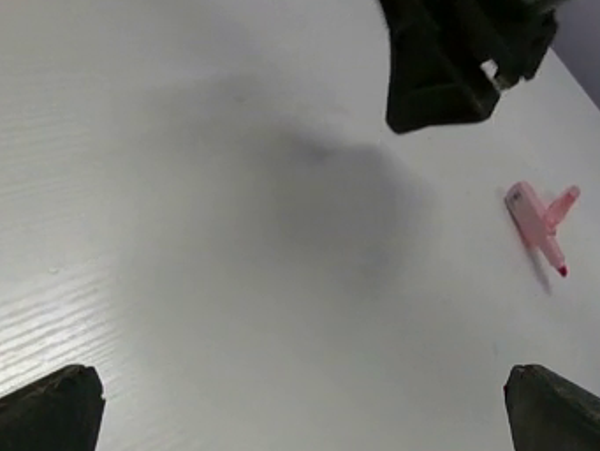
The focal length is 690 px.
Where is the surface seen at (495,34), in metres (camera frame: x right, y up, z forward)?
(0.089, 0.086, 0.320)

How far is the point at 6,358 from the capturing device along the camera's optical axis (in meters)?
0.26

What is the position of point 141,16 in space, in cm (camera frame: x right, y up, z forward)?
(-9.1, 11.9, 41.8)

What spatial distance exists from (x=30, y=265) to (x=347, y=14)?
33.9cm

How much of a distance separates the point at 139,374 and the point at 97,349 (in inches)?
0.79

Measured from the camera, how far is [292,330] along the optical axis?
0.34 metres

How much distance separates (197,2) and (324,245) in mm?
181

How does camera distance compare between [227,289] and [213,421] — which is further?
[227,289]

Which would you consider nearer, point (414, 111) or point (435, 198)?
point (414, 111)

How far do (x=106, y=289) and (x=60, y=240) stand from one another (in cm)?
2.9

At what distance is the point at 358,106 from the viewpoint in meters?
0.48

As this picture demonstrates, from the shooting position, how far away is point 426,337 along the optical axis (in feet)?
1.27

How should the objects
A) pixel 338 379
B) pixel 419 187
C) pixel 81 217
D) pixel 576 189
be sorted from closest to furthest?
pixel 81 217, pixel 338 379, pixel 419 187, pixel 576 189

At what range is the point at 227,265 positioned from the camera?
13.57 inches

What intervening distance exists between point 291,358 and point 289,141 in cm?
14.6

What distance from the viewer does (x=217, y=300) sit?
12.97 inches

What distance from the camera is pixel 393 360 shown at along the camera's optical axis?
365 millimetres

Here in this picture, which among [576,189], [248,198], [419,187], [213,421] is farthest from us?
[576,189]

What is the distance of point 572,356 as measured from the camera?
0.45 m

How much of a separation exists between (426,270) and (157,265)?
17.4cm

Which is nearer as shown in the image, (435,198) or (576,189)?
(435,198)

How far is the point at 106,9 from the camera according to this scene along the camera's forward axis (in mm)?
405

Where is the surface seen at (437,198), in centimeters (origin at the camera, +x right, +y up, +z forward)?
(9.3, 1.8, 46.8)
